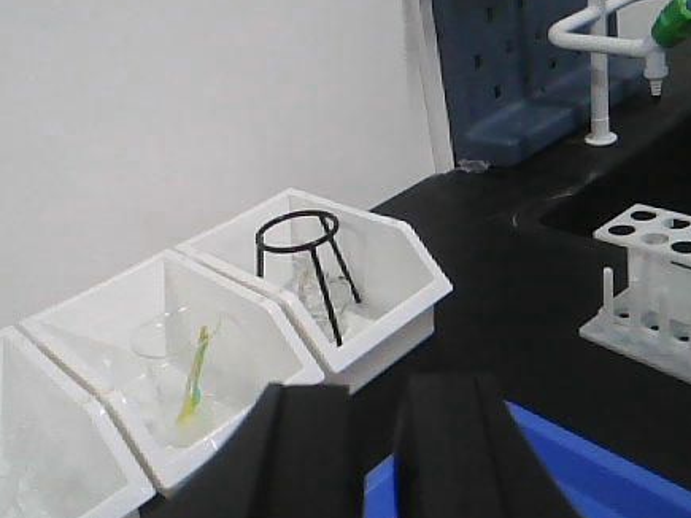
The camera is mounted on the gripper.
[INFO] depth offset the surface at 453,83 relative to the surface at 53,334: 32.1 cm
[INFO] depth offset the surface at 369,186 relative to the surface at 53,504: 39.5 cm
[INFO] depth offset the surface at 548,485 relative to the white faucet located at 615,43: -78.4 cm
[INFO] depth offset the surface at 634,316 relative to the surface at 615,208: -36.5 cm
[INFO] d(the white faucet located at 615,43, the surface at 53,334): 67.3 cm
